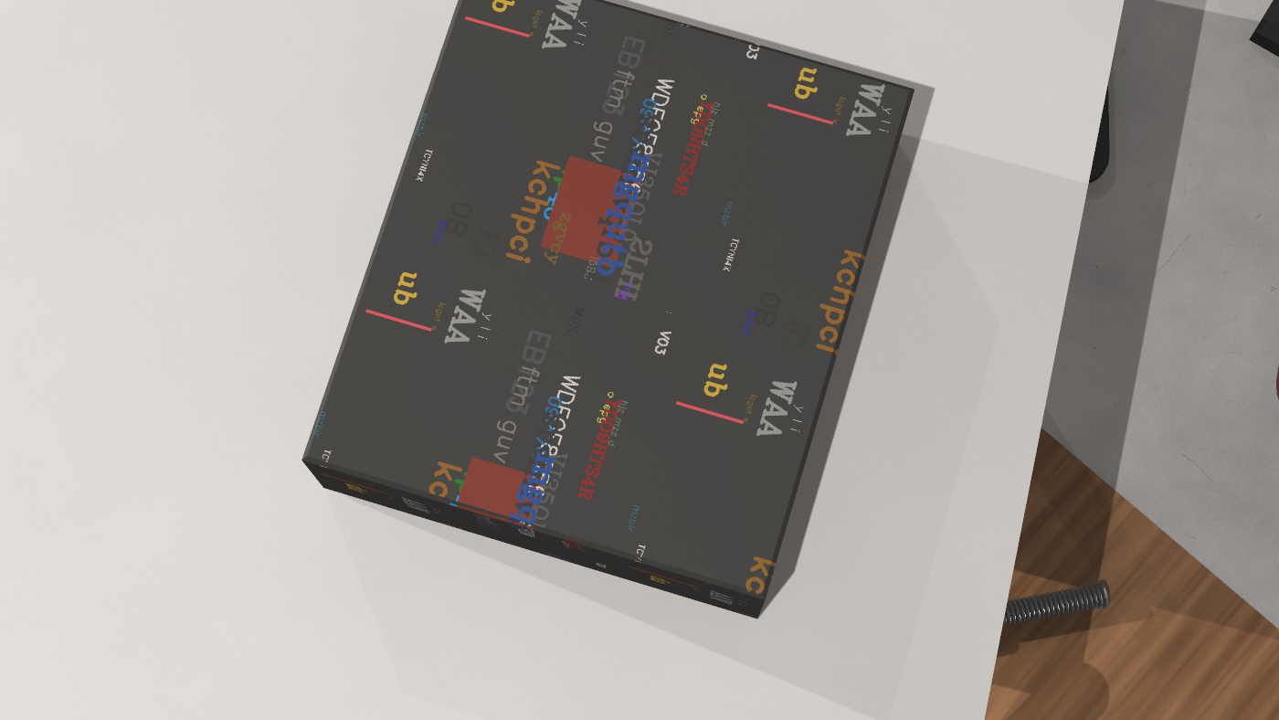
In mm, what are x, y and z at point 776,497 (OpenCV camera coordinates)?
(22, 22, 385)

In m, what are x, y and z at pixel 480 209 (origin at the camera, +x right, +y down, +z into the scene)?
(-0.027, -0.025, 0.395)

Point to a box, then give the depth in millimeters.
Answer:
(611, 292), 392 millimeters

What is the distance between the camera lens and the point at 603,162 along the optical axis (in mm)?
397

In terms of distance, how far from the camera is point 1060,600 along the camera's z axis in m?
0.895

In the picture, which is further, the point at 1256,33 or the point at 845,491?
the point at 1256,33

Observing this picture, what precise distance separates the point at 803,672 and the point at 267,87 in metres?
0.143

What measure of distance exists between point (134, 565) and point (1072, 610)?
1.802 ft

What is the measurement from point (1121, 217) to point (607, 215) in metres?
0.580

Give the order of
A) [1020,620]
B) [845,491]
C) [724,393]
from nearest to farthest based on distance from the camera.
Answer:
[724,393], [845,491], [1020,620]

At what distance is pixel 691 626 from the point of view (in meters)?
0.409

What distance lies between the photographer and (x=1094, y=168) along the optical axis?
0.935m

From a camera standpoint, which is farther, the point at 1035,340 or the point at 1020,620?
the point at 1020,620

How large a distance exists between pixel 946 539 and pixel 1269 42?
0.591 m

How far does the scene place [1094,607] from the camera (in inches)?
35.26

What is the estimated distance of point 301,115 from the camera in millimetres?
429

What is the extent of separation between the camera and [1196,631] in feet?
2.962

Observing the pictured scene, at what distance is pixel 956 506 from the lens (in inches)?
16.27
